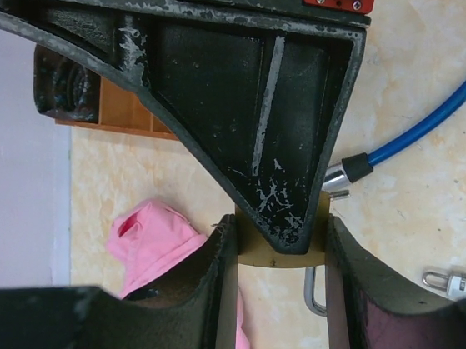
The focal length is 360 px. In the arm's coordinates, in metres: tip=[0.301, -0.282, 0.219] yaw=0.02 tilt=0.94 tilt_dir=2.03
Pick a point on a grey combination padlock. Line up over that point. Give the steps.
Grey combination padlock: at (462, 286)
Going straight down, the gripper lands at: (396, 191)
Error right in the image: about 0.056 m
Error up in the image: about -0.076 m
Image right, in the arm's axes = (cos(yaw), sin(yaw)) = (cos(0.02), sin(0.02)) = (1.000, 0.020)
Image up, in the arm's axes = (-sin(yaw), cos(yaw)) = (-0.020, 1.000)
Move = error right * image right + error up * image up = 0.056 * (1.000, 0.020) + (-0.076) * (-0.020, 1.000) = (0.058, -0.075) m
Target = tip + move = (0.301, -0.282) + (0.058, -0.075) = (0.359, -0.357) m
Distance to move = sqrt(0.058^2 + (-0.075)^2) = 0.095 m
Already lined up (within 0.02 m)? 0.095 >= 0.02, so no
